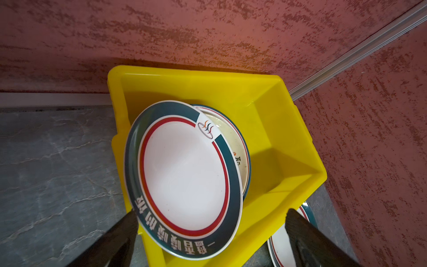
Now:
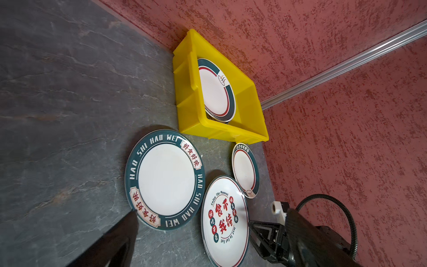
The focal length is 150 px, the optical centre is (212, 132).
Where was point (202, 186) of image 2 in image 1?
out of view
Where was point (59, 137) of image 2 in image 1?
out of view
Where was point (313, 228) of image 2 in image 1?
on the gripper
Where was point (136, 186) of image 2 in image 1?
out of view
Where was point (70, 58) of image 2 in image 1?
out of view
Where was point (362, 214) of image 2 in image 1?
out of view
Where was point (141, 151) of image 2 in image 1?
out of view
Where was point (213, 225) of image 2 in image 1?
out of view
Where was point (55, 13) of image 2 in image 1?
out of view
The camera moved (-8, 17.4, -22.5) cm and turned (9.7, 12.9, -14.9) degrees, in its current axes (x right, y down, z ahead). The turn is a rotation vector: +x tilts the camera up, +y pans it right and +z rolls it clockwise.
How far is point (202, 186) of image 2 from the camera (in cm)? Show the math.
Same point in image 1: out of view, so can't triangulate
Estimated depth ≈ 35.9 cm
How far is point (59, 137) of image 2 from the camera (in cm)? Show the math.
Same point in image 1: out of view, so can't triangulate
Estimated depth ≈ 21.0 cm
